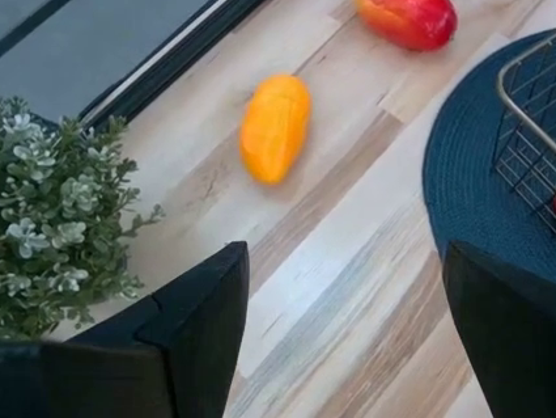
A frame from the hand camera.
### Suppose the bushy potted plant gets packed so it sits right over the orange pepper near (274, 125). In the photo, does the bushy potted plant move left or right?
right

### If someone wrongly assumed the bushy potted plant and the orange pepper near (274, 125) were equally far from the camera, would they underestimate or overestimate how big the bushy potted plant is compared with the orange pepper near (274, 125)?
overestimate

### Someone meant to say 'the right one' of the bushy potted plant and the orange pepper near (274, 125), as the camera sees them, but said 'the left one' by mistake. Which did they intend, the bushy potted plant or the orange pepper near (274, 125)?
the orange pepper

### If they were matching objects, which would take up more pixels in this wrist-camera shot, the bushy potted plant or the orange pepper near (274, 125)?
the bushy potted plant

